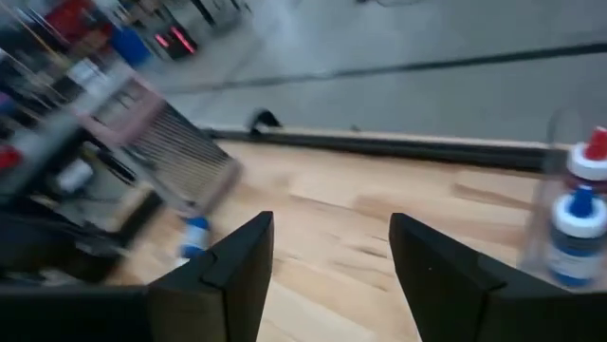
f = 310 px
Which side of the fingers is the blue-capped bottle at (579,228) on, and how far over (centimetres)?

Estimate: 17.6 centimetres right.

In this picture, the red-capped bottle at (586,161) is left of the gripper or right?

Right, no doubt.

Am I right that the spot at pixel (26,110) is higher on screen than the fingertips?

Yes.

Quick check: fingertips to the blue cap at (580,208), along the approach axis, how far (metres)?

0.089 metres ahead.

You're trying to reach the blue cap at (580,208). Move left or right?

The answer is right.

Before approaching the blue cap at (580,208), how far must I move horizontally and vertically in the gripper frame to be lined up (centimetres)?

Move the gripper 17.6 centimetres right and 3.9 centimetres down.

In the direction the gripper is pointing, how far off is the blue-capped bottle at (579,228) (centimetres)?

Something like 8.6 centimetres.

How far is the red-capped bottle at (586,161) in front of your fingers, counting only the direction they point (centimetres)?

12.3 centimetres.

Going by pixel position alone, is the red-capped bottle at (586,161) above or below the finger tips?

In the picture, the red-capped bottle at (586,161) is above the finger tips.

